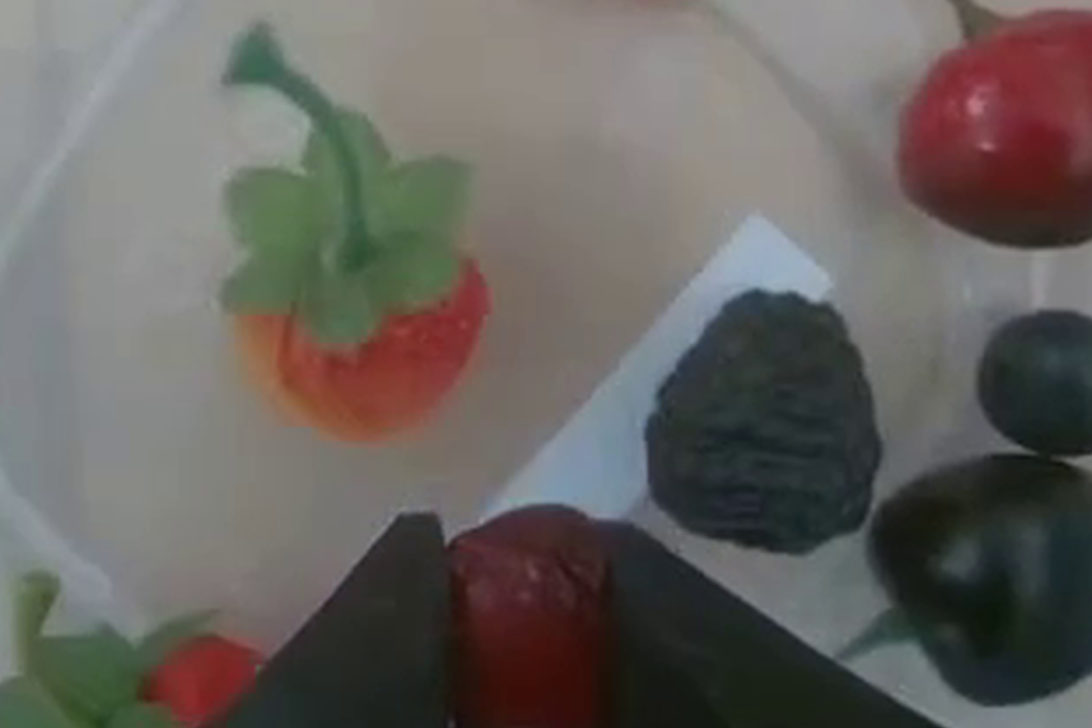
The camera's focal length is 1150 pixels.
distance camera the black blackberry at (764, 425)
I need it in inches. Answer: approx. 4.8 inches
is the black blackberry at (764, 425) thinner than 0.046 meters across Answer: yes
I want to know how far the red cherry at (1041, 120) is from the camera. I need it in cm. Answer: approx. 10.4 centimeters
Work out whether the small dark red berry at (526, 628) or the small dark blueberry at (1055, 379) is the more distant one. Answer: the small dark blueberry
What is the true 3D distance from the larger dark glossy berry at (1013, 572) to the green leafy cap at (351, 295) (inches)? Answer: approx. 3.0 inches
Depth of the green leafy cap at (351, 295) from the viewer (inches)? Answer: approx. 5.1 inches
